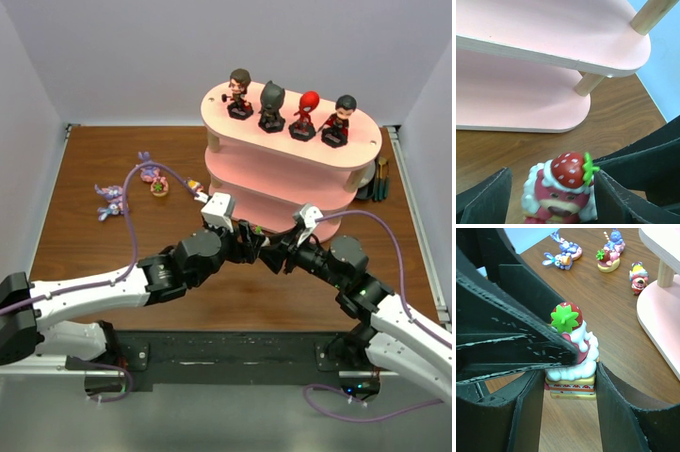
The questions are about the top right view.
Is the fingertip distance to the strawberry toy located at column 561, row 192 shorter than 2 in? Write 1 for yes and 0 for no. 1
